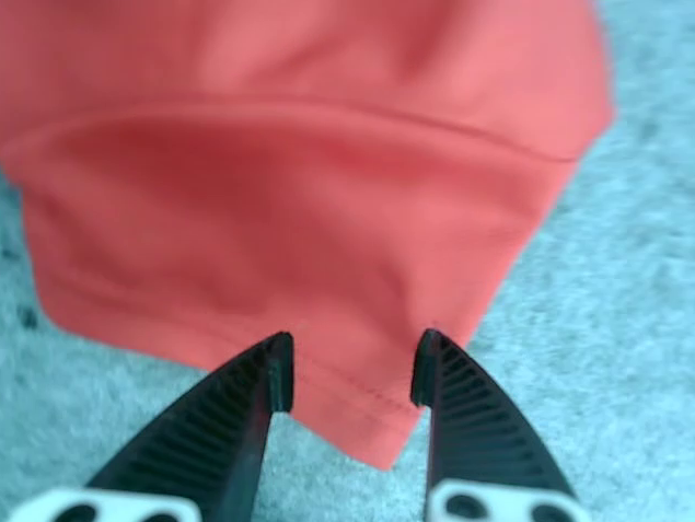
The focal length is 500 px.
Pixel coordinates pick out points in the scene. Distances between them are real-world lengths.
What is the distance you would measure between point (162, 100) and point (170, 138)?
10 millimetres

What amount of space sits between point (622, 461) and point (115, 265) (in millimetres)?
156

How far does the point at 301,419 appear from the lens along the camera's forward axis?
0.490ft

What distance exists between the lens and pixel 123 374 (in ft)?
0.489

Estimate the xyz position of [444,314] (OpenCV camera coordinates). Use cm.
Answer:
(2.6, 1.4, 13.1)

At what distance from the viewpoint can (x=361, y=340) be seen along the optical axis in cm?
13.7

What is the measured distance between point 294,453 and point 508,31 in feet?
0.427

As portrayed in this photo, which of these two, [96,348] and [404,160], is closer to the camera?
[404,160]

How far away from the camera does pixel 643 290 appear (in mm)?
138

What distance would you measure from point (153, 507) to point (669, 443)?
0.146 metres

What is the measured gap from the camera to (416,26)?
12.3 cm

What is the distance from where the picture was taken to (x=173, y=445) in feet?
0.285

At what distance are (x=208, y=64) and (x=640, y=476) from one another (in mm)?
170

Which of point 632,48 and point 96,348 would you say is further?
point 96,348

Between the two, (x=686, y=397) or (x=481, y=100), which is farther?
(x=686, y=397)

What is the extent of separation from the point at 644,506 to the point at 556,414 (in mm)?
43

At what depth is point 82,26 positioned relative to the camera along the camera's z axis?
0.128m

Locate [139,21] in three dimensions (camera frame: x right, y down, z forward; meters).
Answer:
(-0.053, -0.061, 0.126)

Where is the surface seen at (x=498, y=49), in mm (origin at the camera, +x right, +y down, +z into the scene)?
(36, -50, 118)

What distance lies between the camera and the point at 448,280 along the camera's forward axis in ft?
0.424

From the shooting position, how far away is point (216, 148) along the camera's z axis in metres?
0.126
